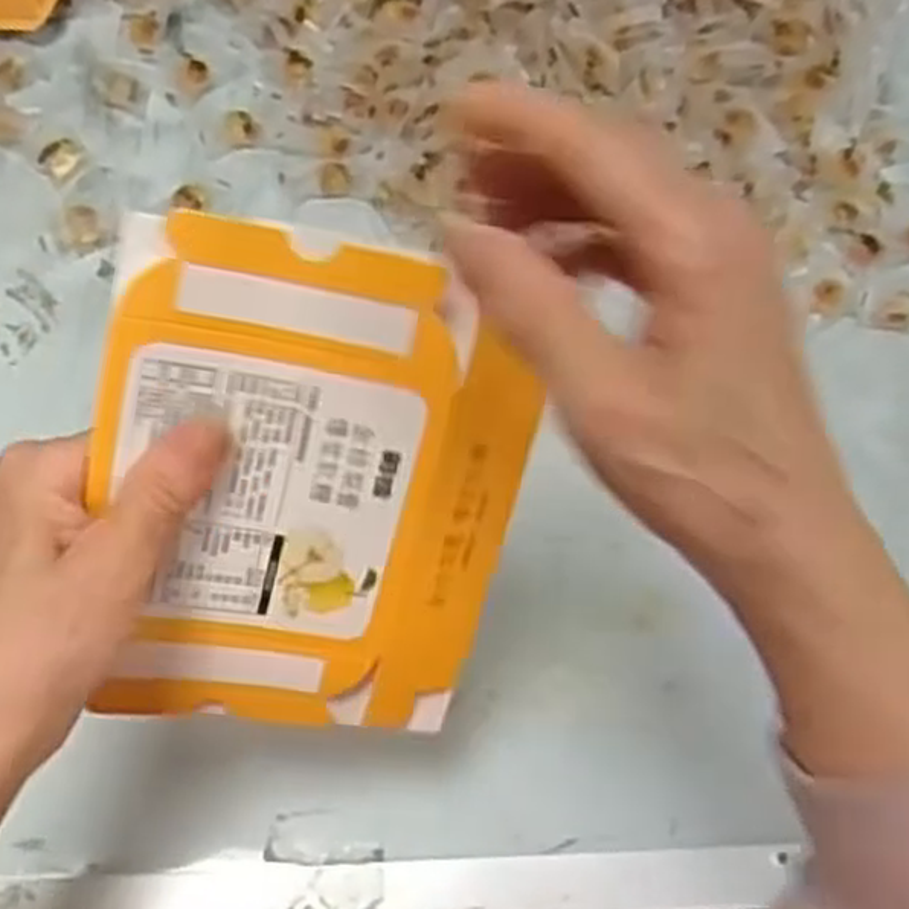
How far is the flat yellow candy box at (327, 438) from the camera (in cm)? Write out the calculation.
Opposite edges: (311, 231), (311, 726)
Physical size ~ 15.8 cm
Size in pixels = 726 - 231 = 495 px
Focal length ~ 1090 px
Depth = focal length * physical size / size in pixels = 1090 * 15.8 / 495 = 34.8 cm
